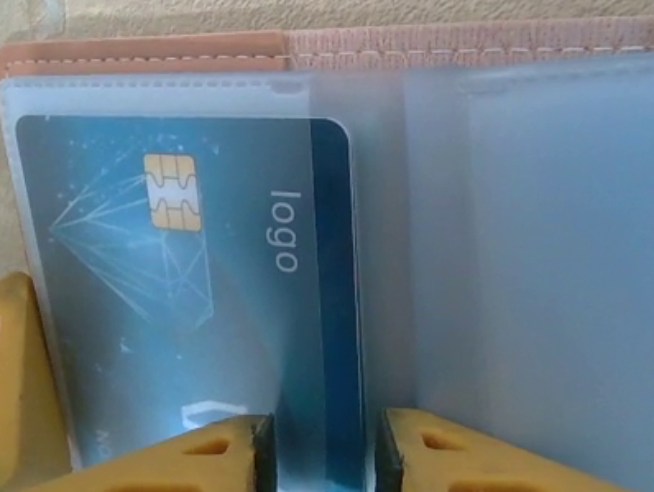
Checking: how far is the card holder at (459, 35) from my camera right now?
The card holder at (459, 35) is at a depth of 7.8 centimeters.
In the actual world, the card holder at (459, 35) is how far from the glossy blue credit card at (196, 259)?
From the card holder at (459, 35) to the glossy blue credit card at (196, 259) it is 4.7 centimeters.
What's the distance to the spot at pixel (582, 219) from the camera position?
The camera depth at the spot at pixel (582, 219) is 7.5 centimeters.
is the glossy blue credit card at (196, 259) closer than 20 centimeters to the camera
Yes
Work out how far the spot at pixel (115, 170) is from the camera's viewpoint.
The distance between the camera and the spot at pixel (115, 170) comes out to 9.3 centimeters.
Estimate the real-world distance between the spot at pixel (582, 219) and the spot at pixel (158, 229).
The spot at pixel (582, 219) and the spot at pixel (158, 229) are 5.7 centimeters apart.
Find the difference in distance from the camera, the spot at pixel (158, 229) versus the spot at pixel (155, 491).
The depth gap between the spot at pixel (155, 491) and the farther spot at pixel (158, 229) is 2.1 centimeters.
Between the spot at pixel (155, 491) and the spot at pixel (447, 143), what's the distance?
The spot at pixel (155, 491) and the spot at pixel (447, 143) sit about 5.2 centimeters from each other.
